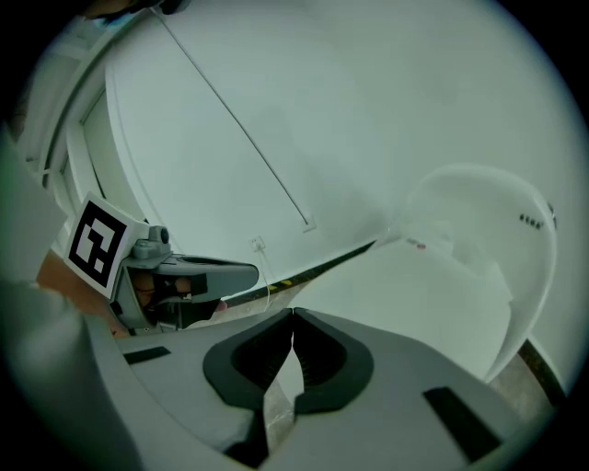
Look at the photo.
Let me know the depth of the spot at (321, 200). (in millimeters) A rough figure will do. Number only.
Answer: 811
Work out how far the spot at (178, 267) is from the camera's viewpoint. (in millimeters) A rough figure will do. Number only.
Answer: 103
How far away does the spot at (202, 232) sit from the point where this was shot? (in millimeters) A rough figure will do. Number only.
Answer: 797
